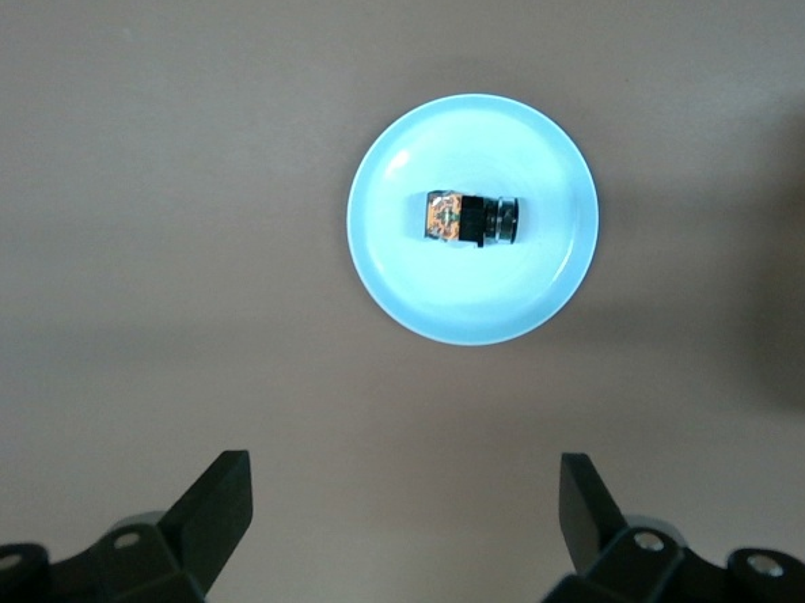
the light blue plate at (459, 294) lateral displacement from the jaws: right by 2.6 centimetres
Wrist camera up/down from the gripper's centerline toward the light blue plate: up
